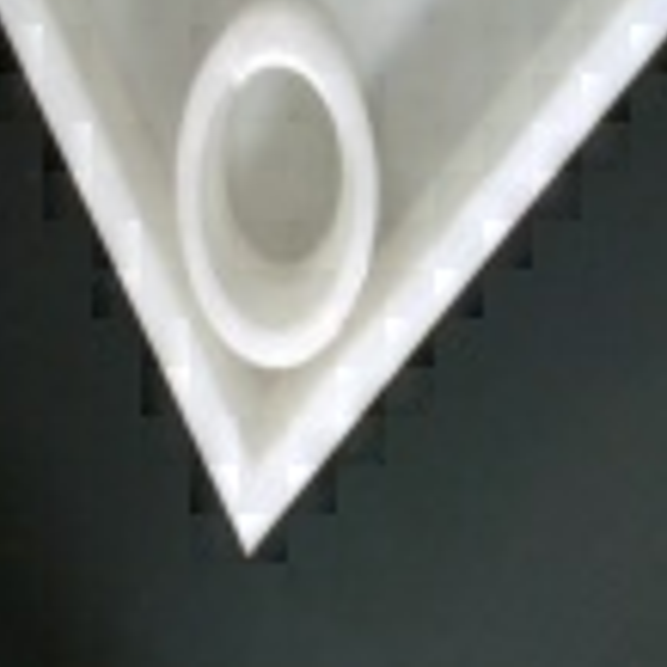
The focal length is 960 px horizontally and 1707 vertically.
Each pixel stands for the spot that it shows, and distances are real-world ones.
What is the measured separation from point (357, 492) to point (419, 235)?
3.2 centimetres

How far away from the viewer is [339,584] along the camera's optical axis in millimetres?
196

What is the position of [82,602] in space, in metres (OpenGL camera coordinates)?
(-0.051, -0.031, -0.195)

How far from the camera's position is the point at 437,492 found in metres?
0.194

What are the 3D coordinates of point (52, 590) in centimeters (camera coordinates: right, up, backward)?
(-5.7, -2.9, -19.4)

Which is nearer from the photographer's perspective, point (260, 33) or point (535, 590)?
point (260, 33)

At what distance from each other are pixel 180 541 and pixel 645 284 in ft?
0.317

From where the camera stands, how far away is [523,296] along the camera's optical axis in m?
0.190

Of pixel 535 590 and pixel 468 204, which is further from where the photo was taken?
pixel 535 590

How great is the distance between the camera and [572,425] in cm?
19.3

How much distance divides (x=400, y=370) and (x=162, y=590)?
55 mm

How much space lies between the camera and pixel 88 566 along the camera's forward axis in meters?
0.194

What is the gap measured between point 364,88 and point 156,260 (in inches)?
1.69

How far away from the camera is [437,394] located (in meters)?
0.192

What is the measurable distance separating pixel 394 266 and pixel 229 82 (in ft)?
0.118

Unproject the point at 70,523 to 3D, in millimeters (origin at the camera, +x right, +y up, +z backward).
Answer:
(-52, -21, -193)

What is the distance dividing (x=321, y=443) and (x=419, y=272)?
0.026 m

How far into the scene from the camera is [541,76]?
7.06 inches

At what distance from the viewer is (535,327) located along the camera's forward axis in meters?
0.191

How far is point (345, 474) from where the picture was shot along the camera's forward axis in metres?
0.193
